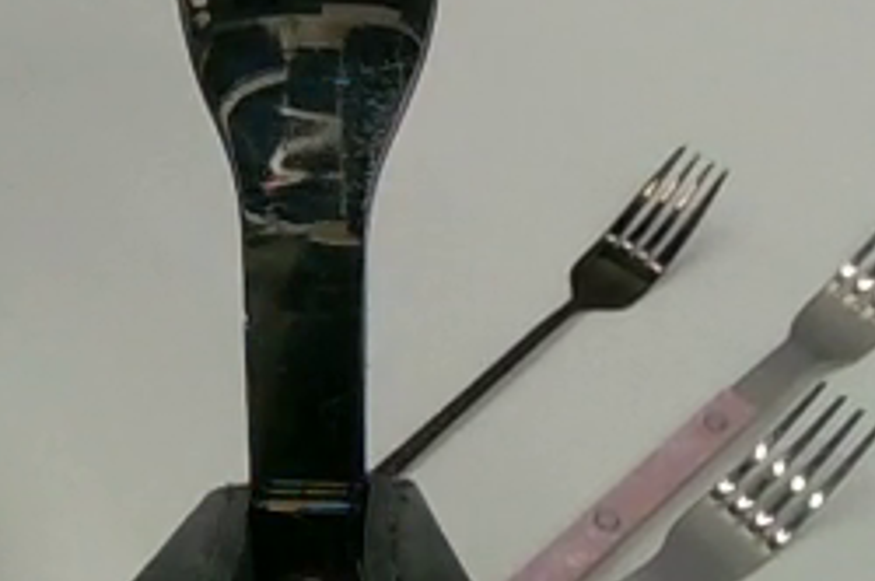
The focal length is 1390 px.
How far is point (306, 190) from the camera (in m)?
0.13
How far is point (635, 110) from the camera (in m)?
0.48
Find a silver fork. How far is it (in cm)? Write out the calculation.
Position in the image: (789, 477)
Edges: (687, 513), (744, 576)
Apparent size = √((744 - 687)² + (576 - 513)²) = 85 px
Actual size ≈ 2.2 cm
Depth = focal length · actual size / apparent size = 1390 · 2.2 / 85 = 36.0 cm
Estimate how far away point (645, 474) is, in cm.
38.3
